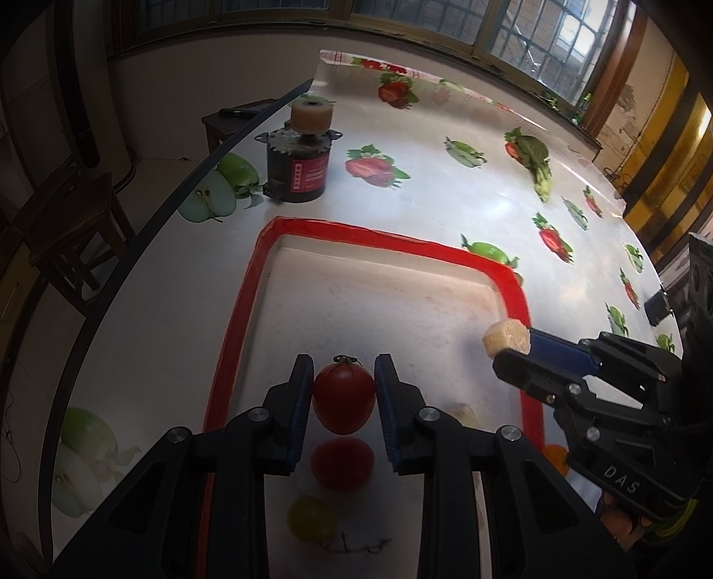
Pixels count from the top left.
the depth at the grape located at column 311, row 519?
It's about 10.1 centimeters away.

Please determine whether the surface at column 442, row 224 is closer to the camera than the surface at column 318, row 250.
No.

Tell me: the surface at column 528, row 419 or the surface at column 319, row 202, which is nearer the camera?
The closer one is the surface at column 528, row 419.

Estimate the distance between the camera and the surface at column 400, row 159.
About 31.7 centimeters.

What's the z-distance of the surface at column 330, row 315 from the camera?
The depth is 18.6 centimeters.

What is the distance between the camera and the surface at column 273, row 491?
It's roughly 12.2 centimeters from the lens.

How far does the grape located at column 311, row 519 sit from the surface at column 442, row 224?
roughly 27.1 centimeters

